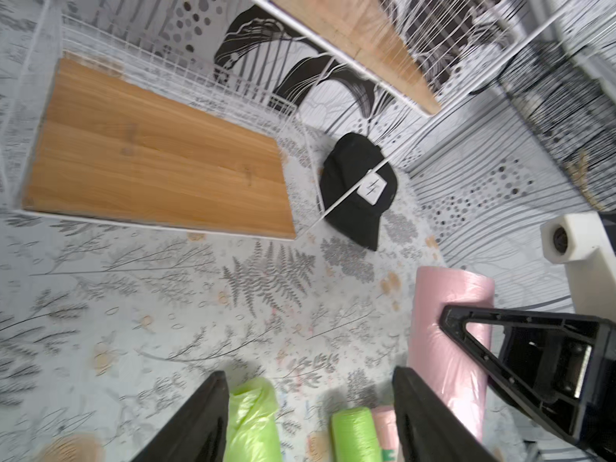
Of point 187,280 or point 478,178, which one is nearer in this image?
point 187,280

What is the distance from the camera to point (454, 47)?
55.9 centimetres

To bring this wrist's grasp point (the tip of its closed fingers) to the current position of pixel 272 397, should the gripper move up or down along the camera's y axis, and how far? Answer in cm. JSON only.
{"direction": "down", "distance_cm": 10.1}

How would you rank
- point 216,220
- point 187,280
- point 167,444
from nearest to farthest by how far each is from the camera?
point 167,444 < point 187,280 < point 216,220

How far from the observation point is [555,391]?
5.72 inches

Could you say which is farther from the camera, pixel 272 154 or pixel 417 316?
pixel 272 154

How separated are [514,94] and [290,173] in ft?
1.92

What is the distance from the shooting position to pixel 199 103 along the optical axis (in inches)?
16.57

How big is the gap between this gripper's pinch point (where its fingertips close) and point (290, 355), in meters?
0.25

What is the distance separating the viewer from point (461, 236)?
0.77 metres

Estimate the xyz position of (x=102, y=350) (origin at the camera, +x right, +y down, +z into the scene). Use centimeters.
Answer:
(-17.8, 9.7, 22.4)

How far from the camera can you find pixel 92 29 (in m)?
0.36

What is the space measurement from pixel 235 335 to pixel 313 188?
295mm

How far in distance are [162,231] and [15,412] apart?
0.17 m

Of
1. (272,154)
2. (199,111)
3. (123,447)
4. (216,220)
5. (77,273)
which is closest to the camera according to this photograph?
(123,447)

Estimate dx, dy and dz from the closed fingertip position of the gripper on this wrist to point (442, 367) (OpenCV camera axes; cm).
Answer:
(9.2, 3.7, 8.3)

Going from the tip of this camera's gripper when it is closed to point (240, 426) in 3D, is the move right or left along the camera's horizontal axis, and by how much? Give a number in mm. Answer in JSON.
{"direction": "left", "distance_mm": 60}

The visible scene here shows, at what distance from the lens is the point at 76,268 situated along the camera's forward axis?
0.24m

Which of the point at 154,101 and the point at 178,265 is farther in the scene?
the point at 154,101

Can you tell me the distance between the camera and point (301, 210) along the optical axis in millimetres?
453

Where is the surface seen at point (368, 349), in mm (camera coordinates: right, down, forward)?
(95, 174, 405)

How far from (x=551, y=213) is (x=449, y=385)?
2.234 feet

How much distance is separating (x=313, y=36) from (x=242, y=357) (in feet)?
0.94

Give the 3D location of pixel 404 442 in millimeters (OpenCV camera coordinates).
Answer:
(31, 65, 84)

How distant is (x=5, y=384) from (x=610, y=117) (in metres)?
0.93

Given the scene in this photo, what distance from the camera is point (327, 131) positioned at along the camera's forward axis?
25.86 inches

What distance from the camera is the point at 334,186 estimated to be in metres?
0.51
